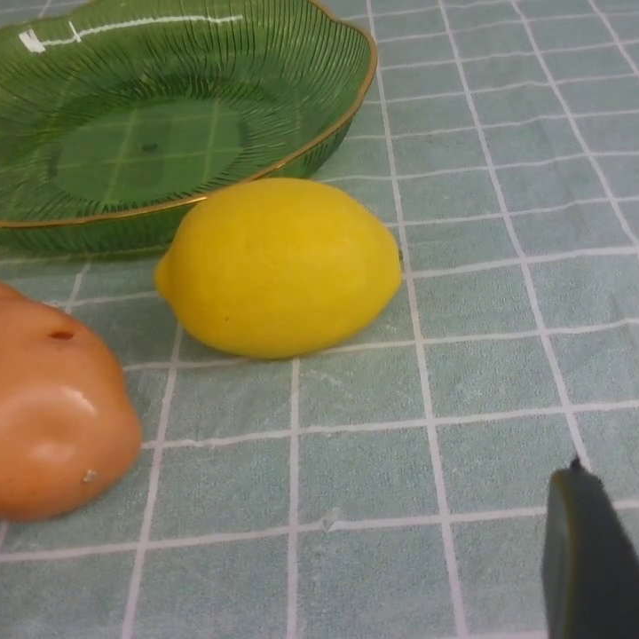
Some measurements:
Measured across, the lemon located at (281, 265) comes to 3.1 in.
The depth of the lemon located at (281, 265) is 10.8 in.
